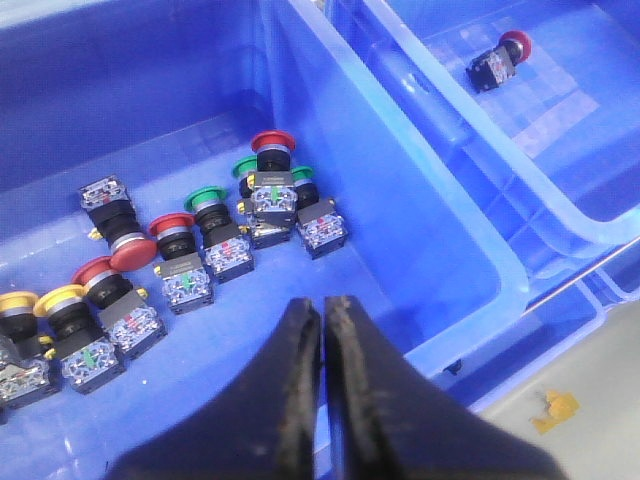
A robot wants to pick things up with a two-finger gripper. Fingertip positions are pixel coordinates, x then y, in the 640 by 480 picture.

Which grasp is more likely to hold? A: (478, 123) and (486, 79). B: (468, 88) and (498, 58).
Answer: B

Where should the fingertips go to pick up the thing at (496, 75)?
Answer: [[459, 61], [515, 89]]

